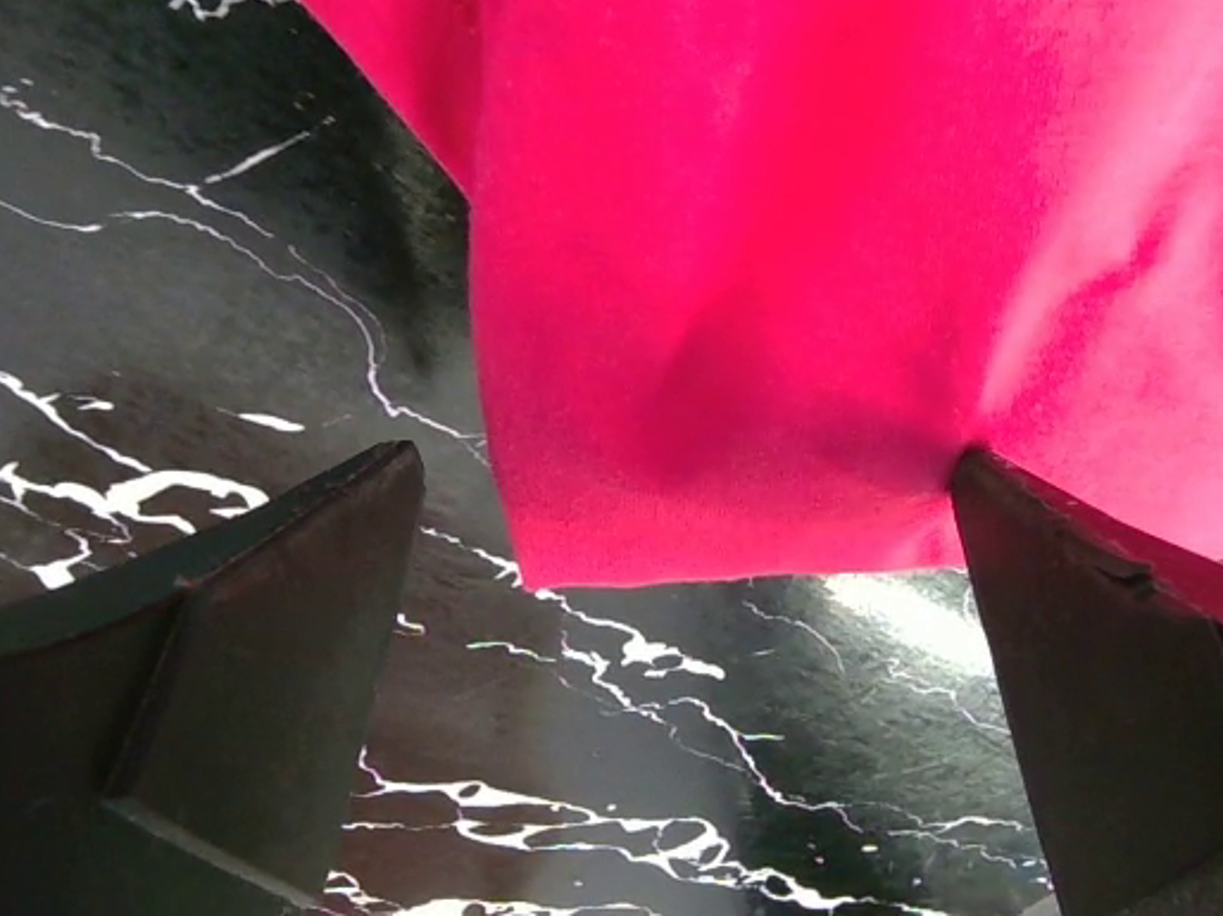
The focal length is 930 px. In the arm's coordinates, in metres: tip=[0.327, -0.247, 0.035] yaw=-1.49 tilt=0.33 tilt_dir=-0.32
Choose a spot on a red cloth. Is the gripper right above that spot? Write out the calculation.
Red cloth: pixel (891, 120)
Going straight down, the gripper lands at: (688, 474)
Offset right in the image ~ 0.024 m
Offset up in the image ~ 0.059 m
Image right, in the arm's axes = (cos(yaw), sin(yaw)) = (cos(-1.49), sin(-1.49)) = (0.081, -0.997)
Image up, in the arm's axes = (-sin(yaw), cos(yaw)) = (0.997, 0.081)
Move = offset right * image right + offset up * image up = 0.024 * (0.081, -0.997) + 0.059 * (0.997, 0.081) = (0.061, -0.019) m
Goal = tip + move = (0.327, -0.247) + (0.061, -0.019) = (0.388, -0.266) m
Length of the move = sqrt(0.061**2 + (-0.019)**2) = 0.064 m
Lined up (within 0.02 m)? 0.064 >= 0.02, so no
